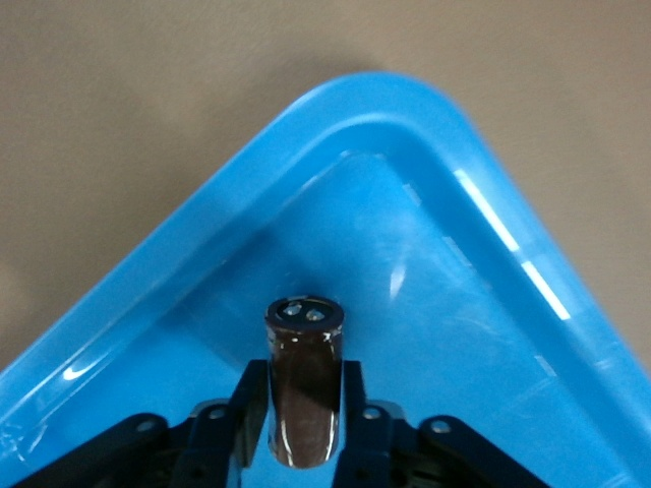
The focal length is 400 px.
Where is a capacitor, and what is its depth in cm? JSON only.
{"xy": [302, 391], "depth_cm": 13.6}
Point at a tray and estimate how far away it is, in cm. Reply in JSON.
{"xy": [427, 132], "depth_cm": 11.4}
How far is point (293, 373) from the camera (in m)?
0.134
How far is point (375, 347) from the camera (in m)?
0.167
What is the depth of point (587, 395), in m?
0.167
